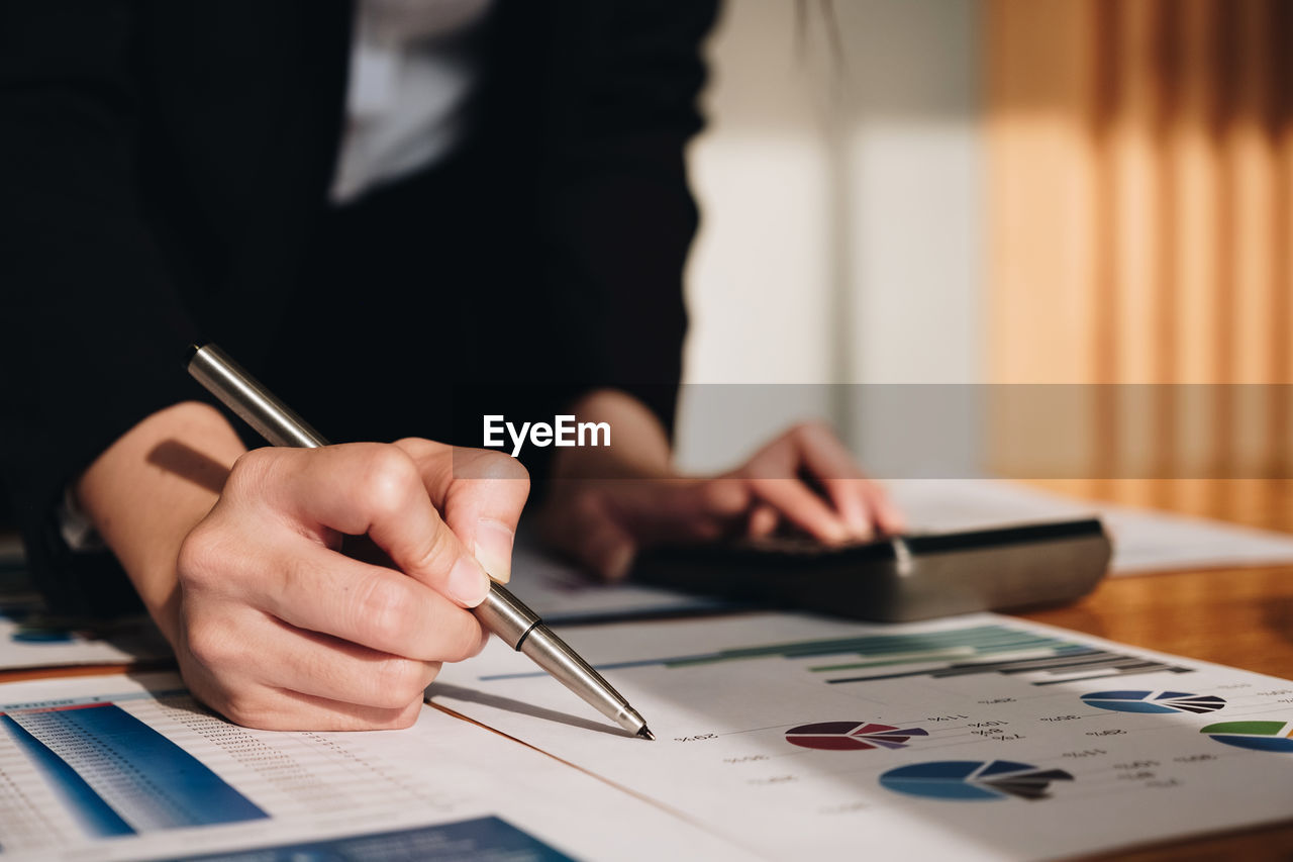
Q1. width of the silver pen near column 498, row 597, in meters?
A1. Around 0.009m

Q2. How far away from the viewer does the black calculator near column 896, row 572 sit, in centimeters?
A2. Around 56.2cm

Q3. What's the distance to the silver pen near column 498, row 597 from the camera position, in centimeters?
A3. Around 45.4cm

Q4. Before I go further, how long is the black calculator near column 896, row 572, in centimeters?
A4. Around 15.6cm

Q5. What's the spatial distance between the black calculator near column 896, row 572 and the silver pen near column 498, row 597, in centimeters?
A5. Around 15.9cm

